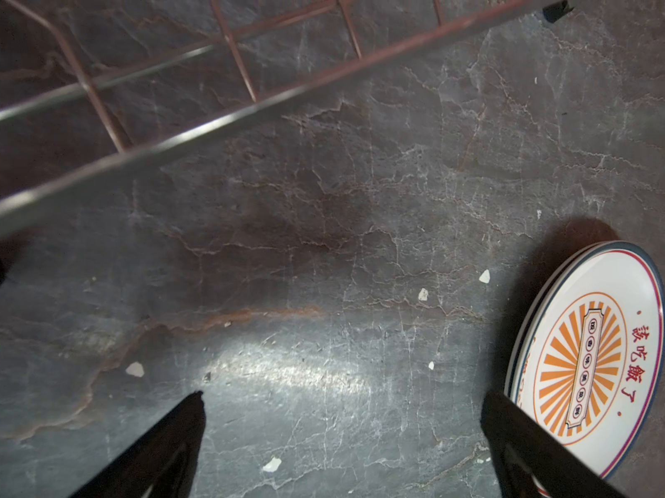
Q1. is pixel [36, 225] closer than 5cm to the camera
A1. nope

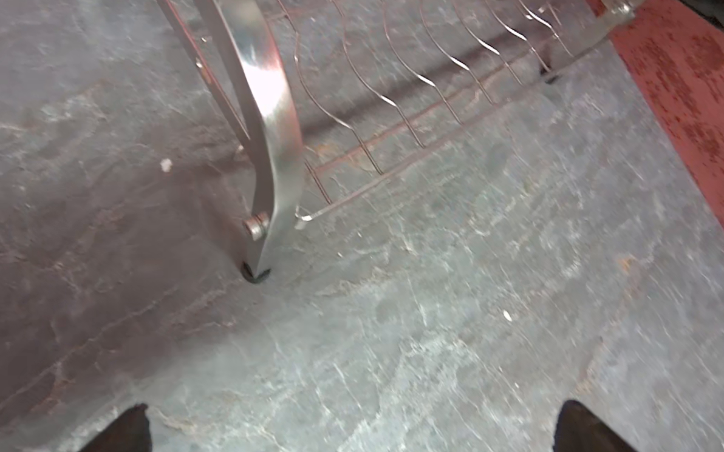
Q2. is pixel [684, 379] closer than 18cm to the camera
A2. nope

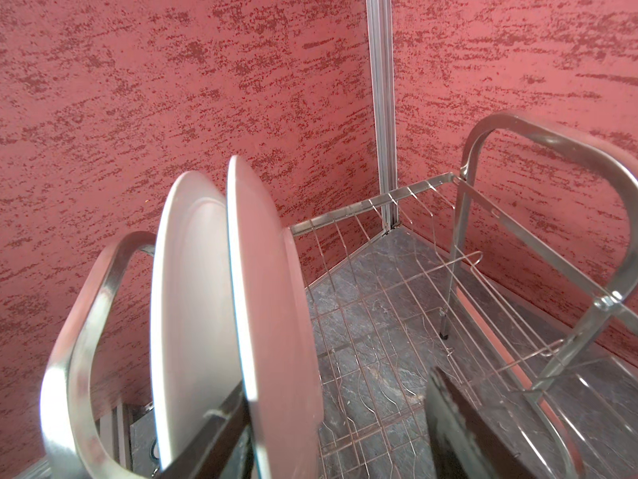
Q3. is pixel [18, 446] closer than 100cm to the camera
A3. yep

